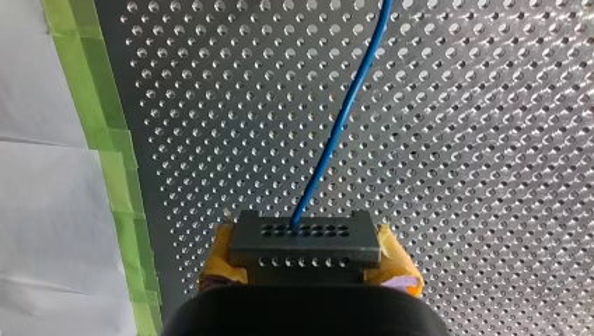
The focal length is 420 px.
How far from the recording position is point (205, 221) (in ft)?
1.622

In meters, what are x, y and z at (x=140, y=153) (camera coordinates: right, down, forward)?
(-0.170, -0.029, 0.455)

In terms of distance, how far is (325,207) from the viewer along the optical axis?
46.5 cm

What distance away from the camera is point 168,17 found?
0.377 m

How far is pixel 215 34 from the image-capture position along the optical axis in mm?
381

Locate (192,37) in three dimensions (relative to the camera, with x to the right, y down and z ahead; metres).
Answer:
(-0.097, -0.130, 0.385)

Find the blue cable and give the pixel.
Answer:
(342, 122)

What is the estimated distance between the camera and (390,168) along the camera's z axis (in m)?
0.432

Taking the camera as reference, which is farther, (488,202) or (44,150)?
(44,150)

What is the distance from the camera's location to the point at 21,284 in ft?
2.040

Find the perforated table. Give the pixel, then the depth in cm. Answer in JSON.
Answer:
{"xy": [491, 153], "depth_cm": 41.1}

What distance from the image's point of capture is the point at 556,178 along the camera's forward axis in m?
0.419

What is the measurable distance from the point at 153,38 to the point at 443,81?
267mm

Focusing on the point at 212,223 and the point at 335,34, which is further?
the point at 212,223

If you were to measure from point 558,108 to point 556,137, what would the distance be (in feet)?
0.098

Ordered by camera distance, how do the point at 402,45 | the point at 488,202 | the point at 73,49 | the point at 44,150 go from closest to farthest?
the point at 402,45
the point at 73,49
the point at 488,202
the point at 44,150

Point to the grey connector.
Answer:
[304,238]

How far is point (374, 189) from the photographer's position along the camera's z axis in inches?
17.60

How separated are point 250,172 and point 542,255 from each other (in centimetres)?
33.4

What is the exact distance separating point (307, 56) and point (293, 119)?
0.063 m
